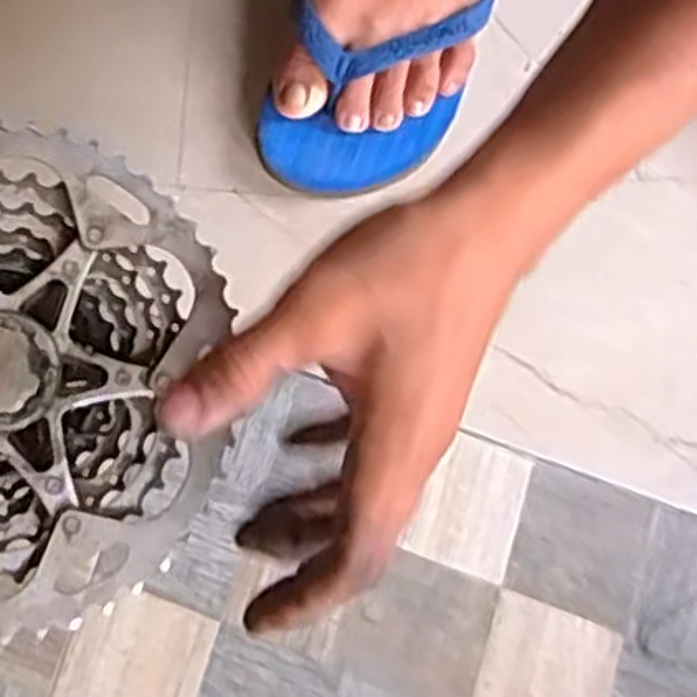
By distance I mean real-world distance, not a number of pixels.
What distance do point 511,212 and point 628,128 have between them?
0.052 m

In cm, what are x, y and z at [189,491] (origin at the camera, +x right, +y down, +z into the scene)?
(-6.0, 5.2, 38.4)

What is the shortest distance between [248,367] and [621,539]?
0.323 m

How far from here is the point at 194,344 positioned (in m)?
0.386

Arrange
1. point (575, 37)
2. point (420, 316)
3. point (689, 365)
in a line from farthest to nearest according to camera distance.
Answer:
point (689, 365)
point (575, 37)
point (420, 316)

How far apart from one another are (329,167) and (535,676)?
0.281 meters

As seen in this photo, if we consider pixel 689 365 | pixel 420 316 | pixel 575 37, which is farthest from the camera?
pixel 689 365

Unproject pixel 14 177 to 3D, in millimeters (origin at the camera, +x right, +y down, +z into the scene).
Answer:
(-126, -64, 367)

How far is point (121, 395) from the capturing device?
1.240 feet

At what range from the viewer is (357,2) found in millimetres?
550

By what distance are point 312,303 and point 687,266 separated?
351 mm

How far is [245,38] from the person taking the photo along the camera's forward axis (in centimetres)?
58.5

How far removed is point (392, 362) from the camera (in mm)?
336

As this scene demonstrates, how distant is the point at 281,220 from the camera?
57.7 cm

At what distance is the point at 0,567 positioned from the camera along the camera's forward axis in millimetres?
362

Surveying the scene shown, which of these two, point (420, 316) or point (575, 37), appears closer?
point (420, 316)

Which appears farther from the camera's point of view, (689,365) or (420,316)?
(689,365)

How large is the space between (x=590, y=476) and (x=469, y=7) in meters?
0.263

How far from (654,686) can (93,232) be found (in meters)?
0.381

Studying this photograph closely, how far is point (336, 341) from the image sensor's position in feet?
1.087

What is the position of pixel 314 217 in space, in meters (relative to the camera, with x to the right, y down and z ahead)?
(-0.020, -0.075, 0.578)

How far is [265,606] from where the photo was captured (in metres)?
0.372
